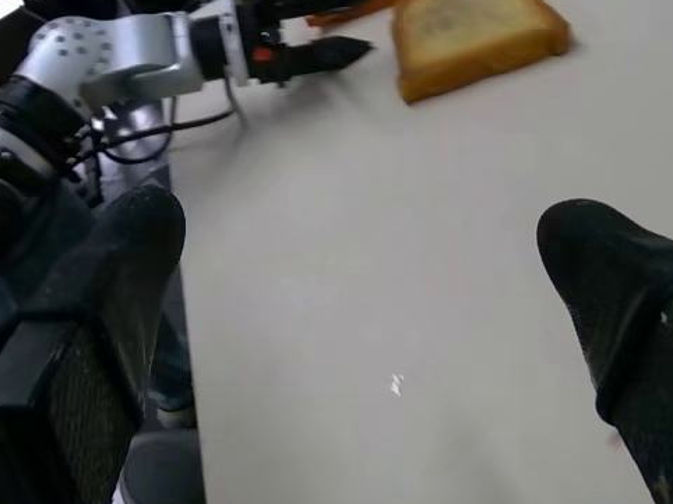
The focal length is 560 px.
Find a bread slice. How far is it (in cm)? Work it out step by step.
Location: (476, 24)
Endpoints: (397, 50), (543, 2)
Span in pixels = sqrt((543 - 397)**2 + (50 - 2)**2) = 154 px
True span ~ 10.4 cm
Distance from the camera = focal length * true span / span in pixels = 560 * 10.4 / 154 = 37.8 cm
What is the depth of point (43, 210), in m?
0.40
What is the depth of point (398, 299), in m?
0.28
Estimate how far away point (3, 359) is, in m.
0.06
